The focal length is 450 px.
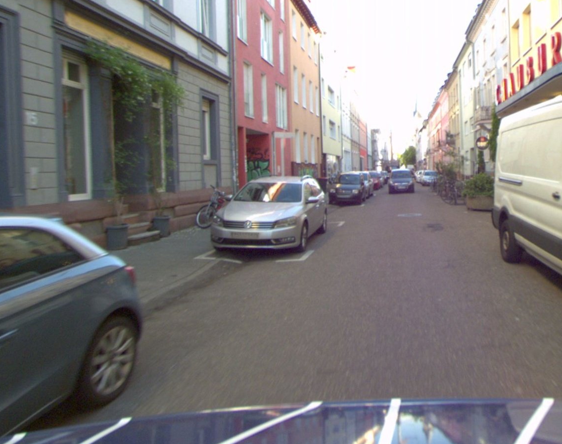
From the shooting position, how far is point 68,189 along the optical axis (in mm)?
9933

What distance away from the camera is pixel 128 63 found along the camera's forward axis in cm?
985

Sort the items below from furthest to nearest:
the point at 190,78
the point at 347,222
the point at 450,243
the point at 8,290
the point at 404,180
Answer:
the point at 404,180
the point at 347,222
the point at 190,78
the point at 450,243
the point at 8,290

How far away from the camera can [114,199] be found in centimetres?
991

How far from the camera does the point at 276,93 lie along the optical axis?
71.2ft

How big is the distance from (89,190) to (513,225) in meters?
7.86

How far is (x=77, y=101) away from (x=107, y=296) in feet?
22.6

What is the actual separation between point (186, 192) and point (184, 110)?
2152 mm

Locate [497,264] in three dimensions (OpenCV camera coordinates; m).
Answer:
(3.77, 0.77, 7.25)

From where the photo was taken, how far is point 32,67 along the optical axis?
815 centimetres

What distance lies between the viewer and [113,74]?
956 centimetres

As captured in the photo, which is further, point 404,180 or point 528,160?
point 404,180

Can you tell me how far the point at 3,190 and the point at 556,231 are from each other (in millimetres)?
7690

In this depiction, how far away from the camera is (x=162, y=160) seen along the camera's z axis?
1236cm

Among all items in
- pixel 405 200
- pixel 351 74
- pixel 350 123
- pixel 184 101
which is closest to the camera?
pixel 184 101

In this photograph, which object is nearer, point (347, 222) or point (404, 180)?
point (347, 222)

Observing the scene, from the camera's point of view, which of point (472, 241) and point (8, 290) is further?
point (472, 241)

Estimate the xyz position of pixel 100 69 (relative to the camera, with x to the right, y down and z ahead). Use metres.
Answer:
(-3.20, -2.89, 9.35)

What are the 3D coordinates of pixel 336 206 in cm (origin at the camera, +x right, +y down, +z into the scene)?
(278, -74, 2139)

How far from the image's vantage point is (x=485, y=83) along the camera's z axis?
28.8 metres

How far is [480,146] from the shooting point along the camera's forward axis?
27.7 meters

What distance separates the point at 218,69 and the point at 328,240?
7.16 meters

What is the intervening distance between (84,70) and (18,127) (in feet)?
7.02
